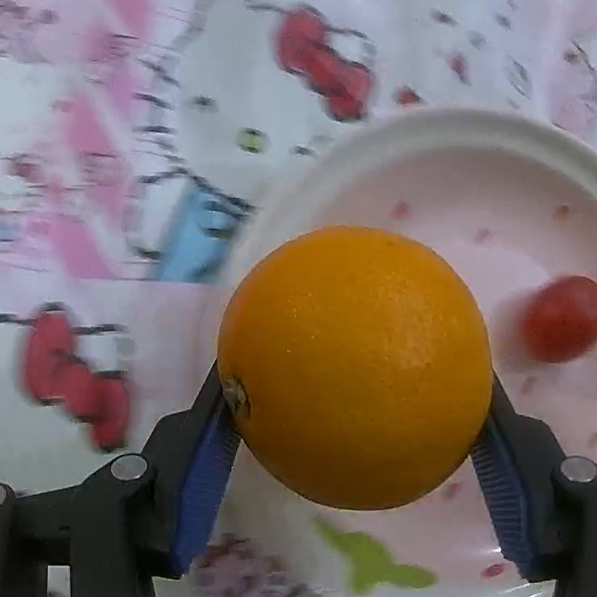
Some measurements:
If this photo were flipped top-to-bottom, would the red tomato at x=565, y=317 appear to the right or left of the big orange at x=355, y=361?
right
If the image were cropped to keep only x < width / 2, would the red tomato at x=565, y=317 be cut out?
yes
